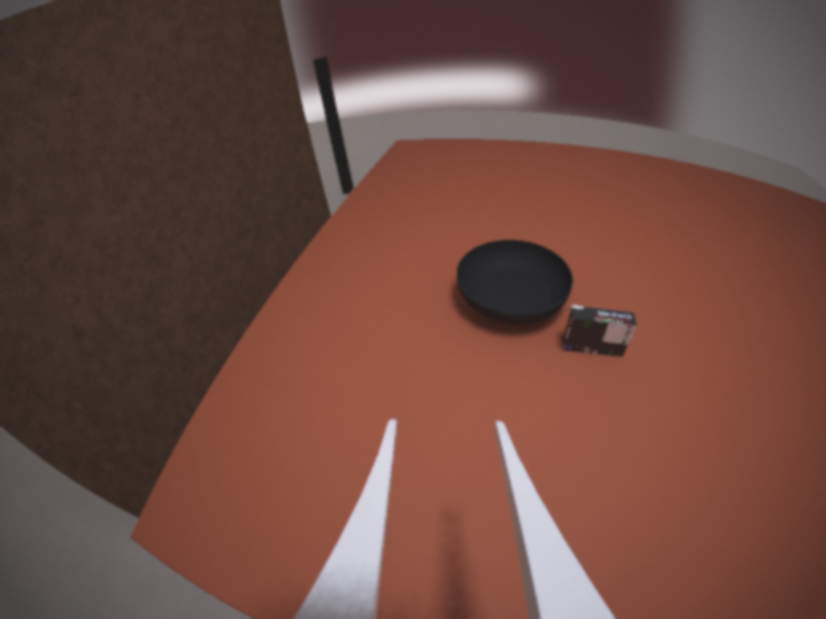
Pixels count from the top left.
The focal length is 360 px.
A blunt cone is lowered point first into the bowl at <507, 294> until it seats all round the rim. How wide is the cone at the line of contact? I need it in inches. 3.8
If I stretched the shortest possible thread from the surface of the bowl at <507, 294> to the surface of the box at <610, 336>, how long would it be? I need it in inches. 0.4
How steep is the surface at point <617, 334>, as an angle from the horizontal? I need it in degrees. 90
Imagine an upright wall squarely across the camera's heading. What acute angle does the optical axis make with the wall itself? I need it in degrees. 46
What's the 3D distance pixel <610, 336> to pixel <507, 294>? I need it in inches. 3.9
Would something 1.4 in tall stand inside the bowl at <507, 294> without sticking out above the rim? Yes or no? No.
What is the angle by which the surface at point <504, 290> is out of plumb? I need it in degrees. 90
